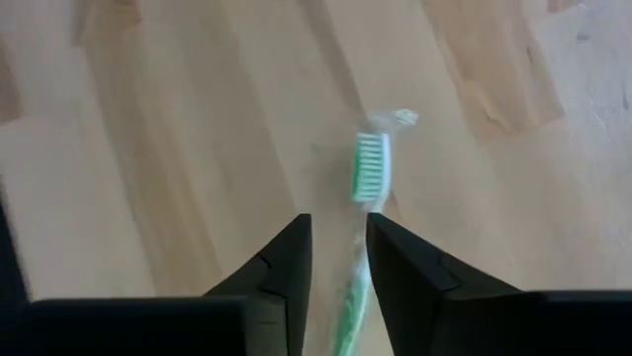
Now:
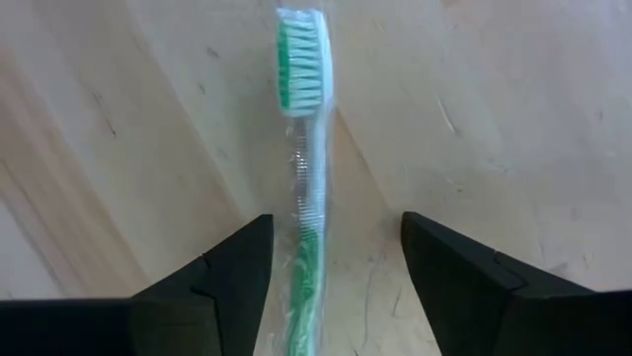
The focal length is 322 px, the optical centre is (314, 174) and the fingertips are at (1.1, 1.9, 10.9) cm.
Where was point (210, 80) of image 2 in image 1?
[309, 165]
